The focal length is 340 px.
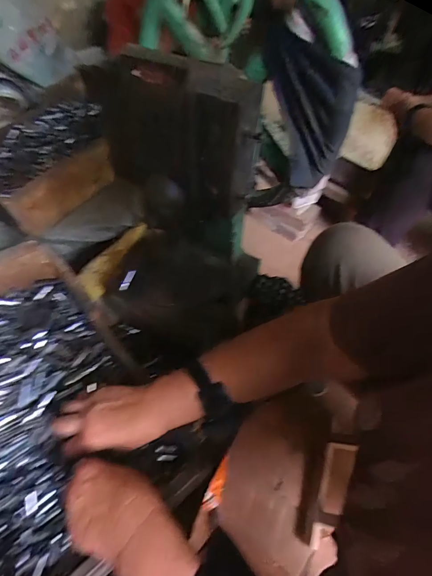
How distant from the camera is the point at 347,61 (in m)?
0.38

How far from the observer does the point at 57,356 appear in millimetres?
518

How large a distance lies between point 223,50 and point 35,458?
1.06 meters

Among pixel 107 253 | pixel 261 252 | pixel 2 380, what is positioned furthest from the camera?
pixel 261 252

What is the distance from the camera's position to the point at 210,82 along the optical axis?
0.42 metres

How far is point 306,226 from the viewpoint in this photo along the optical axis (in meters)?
1.26

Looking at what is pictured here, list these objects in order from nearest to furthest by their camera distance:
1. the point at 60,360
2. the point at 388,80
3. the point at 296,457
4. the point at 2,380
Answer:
the point at 2,380
the point at 60,360
the point at 296,457
the point at 388,80

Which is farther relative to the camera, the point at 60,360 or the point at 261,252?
the point at 261,252

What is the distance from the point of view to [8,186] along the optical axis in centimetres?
76.2

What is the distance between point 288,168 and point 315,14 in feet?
0.60

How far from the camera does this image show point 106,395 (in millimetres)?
413

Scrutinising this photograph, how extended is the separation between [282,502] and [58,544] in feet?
1.74

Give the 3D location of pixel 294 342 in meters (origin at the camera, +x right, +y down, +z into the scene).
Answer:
(0.093, 0.065, 0.402)

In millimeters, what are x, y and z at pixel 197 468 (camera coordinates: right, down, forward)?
(-22, 223, 413)

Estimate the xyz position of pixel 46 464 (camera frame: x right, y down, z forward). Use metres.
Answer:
(-0.217, 0.225, 0.429)

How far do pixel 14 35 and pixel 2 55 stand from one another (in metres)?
0.17

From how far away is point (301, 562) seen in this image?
2.199 feet

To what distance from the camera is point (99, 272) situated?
0.68 metres

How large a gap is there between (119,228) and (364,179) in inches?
31.33

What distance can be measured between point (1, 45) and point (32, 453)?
5.017ft

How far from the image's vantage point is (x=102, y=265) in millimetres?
685

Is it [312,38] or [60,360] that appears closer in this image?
[312,38]

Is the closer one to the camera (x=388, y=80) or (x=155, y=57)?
(x=155, y=57)
